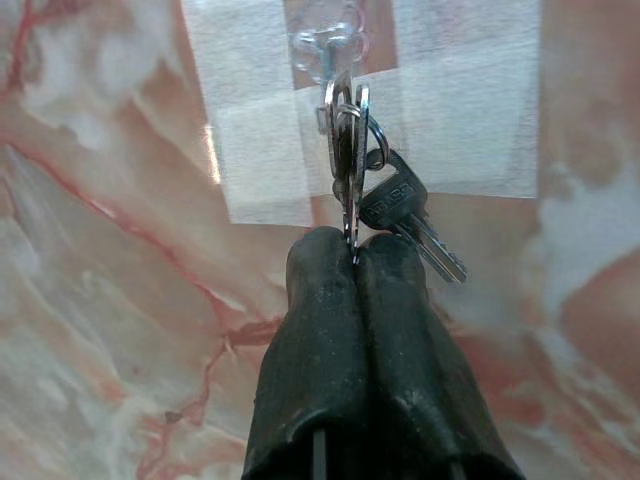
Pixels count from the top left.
Comparing pixel <213, 316> and pixel <367, 159>, the smaller distance from the camera belongs to pixel <367, 159>.
Comparing pixel <308, 174> and pixel <220, 239>, the smaller distance from the camera belongs to pixel <308, 174>.
Comparing pixel <97, 364> and pixel <539, 339>, the smaller distance from the camera belongs to pixel <539, 339>.
Along the camera's viewing axis, pixel <418, 84> is 4 inches out.
The segment joining pixel <367, 159> and pixel <539, 339> has a length of 3 inches.
